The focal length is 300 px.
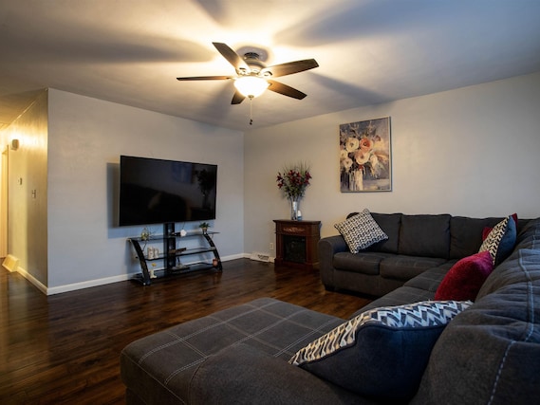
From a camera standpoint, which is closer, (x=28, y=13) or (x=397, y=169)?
(x=28, y=13)

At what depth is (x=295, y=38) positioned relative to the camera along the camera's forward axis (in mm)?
2481

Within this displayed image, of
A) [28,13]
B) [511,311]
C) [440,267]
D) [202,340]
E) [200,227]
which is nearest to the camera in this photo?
[511,311]

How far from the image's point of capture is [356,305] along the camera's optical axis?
10.3 ft

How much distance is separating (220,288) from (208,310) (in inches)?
29.7

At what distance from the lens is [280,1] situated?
203 cm

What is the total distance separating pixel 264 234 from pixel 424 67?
12.3 ft

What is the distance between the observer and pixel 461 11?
2.09 m

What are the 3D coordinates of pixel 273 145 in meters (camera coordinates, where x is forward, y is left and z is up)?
(5.53, -0.08, 1.05)

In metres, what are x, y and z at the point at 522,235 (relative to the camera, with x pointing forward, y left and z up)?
(2.24, -1.96, -0.26)

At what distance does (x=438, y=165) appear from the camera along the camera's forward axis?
12.2 feet

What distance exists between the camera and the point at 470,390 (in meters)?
0.49

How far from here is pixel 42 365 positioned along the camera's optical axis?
2.15 m

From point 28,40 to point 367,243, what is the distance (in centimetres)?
386

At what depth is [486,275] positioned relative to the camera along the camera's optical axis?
125 centimetres

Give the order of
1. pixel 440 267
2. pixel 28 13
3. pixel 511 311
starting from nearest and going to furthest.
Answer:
pixel 511 311 < pixel 28 13 < pixel 440 267

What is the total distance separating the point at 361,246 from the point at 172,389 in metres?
2.89

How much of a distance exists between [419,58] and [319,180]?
2415 mm

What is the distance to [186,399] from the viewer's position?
1.11 metres

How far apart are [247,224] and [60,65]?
377 centimetres

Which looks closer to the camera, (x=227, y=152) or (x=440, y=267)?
(x=440, y=267)

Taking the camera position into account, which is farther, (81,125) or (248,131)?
(248,131)

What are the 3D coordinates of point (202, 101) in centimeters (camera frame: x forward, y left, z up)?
(410, 91, 138)
